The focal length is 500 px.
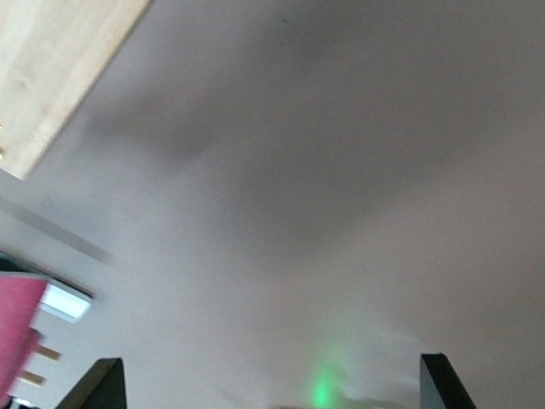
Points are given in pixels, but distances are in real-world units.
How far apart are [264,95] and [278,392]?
2.172 feet

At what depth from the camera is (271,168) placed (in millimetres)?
515

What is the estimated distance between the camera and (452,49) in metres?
0.372

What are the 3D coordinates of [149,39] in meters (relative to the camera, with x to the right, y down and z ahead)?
(-0.106, -0.143, 0.434)

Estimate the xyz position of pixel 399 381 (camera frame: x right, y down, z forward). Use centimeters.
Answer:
(20.3, 28.1, 79.7)

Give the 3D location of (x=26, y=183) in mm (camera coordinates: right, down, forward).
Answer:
(-299, -27, 631)

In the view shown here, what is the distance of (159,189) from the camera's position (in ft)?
1.902

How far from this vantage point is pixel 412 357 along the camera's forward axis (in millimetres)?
734

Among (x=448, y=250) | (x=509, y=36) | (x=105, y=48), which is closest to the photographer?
(x=509, y=36)

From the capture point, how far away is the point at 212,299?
0.738 metres

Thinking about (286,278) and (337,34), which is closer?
(337,34)

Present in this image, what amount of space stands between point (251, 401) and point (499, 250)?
0.648m

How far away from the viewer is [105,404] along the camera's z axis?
0.471ft

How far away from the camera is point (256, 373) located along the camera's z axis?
0.895 m

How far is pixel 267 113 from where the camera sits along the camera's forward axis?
0.463 metres

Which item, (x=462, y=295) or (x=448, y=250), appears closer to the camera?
(x=448, y=250)

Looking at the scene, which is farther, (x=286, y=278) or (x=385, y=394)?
(x=385, y=394)

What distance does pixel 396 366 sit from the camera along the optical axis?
76.6 centimetres

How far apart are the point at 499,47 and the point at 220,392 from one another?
847 millimetres

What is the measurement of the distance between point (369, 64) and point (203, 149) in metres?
0.198

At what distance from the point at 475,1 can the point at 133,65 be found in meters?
0.296

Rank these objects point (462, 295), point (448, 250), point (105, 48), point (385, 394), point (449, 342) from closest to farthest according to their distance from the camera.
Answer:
point (105, 48) < point (448, 250) < point (462, 295) < point (449, 342) < point (385, 394)

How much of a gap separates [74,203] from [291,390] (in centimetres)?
51.7
